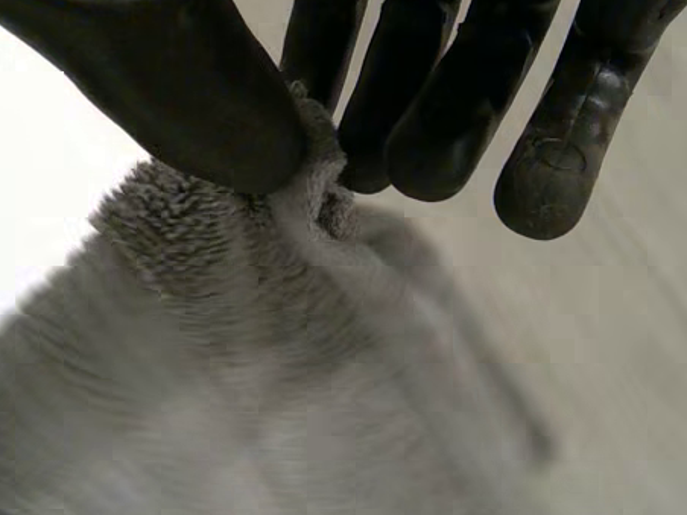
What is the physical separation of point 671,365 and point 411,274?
0.247 m

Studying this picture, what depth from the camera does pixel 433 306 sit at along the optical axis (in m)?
0.592

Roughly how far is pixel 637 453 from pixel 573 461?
5.6cm

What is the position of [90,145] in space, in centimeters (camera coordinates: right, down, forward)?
(-19.2, -8.6, 45.3)

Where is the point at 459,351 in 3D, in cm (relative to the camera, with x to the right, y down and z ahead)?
(11.4, 9.2, 58.8)

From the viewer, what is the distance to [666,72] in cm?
51.1

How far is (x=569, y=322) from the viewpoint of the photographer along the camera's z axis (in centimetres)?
55.4

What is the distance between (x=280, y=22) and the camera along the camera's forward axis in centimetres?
62.3

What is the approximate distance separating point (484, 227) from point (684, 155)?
0.601 ft

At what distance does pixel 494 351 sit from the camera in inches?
22.74

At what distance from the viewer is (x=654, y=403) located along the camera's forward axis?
1.757 feet

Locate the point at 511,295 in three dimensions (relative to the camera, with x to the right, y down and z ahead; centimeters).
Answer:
(16.0, 3.6, 56.9)

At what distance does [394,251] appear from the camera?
60.1 centimetres

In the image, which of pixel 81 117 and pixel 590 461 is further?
pixel 590 461

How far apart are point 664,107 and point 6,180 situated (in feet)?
1.761

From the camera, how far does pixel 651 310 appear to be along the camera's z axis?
20.88 inches

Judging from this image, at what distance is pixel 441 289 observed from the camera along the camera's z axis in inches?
23.20

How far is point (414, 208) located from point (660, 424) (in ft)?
0.975

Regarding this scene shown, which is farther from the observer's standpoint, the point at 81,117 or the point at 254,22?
the point at 254,22

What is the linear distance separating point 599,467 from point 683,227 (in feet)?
0.760
